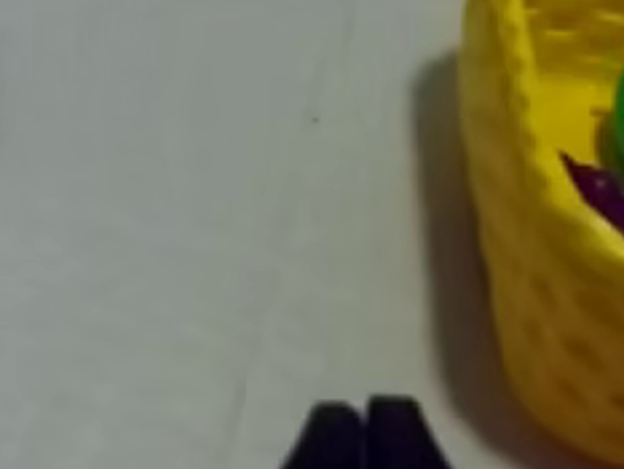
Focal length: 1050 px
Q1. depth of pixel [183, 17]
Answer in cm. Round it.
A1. 42 cm

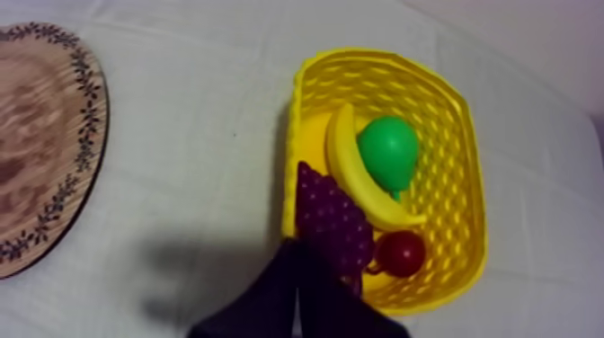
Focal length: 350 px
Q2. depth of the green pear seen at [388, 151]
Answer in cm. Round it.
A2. 33 cm

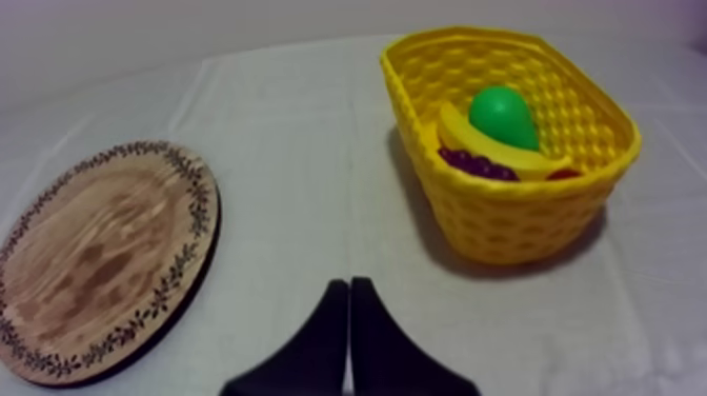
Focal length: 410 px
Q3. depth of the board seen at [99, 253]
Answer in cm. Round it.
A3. 34 cm

